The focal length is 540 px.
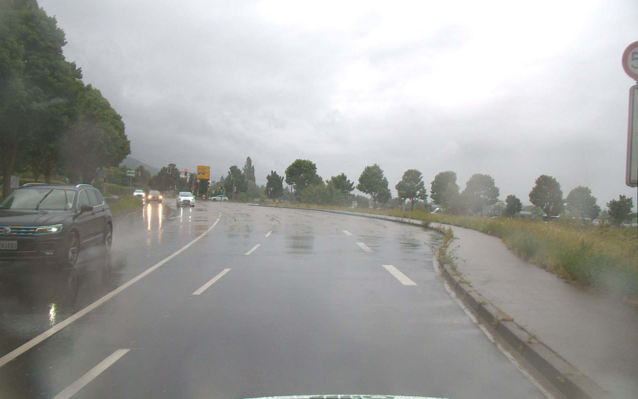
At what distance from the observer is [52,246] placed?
427 inches

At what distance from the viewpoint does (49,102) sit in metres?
31.8

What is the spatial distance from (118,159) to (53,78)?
3785 centimetres

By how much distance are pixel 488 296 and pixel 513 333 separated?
1.87 metres

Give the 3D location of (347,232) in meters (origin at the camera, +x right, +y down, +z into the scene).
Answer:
(1.00, 1.47, 23.07)

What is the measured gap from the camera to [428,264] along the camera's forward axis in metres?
12.7

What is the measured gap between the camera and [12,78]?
26016 mm

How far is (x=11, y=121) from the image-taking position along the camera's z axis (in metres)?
31.4

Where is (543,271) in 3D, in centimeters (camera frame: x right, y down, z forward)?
(432, 141, 1055)

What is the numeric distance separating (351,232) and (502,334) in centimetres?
1637

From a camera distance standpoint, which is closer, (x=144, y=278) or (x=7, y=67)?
(x=144, y=278)

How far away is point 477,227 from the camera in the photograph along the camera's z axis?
29.4m

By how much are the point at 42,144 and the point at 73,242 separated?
30497 millimetres

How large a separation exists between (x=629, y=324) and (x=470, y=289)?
264 cm

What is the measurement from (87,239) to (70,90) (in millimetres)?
25064

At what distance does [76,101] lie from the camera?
1373 inches

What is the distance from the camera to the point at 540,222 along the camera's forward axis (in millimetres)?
25428

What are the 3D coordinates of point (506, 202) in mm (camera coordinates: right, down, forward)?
(3137, 112, 9210)

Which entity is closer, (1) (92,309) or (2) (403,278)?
(1) (92,309)

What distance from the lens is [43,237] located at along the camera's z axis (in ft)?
35.1

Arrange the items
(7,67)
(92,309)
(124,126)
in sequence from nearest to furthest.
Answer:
(92,309) → (7,67) → (124,126)

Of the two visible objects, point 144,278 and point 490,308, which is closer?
point 490,308

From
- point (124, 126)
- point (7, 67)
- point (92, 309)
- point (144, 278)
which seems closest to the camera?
point (92, 309)
